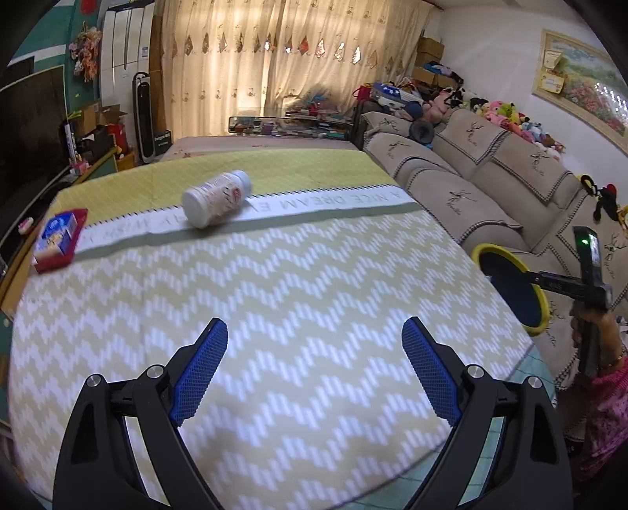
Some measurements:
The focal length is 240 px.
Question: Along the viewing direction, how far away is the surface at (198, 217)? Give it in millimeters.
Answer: 246

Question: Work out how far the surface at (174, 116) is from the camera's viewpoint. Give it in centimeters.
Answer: 203.5

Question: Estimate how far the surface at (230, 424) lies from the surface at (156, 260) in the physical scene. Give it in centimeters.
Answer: 17.8

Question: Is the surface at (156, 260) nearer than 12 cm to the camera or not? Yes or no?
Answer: no

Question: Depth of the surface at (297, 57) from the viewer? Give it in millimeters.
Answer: 1968

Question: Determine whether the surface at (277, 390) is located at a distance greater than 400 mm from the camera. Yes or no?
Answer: no

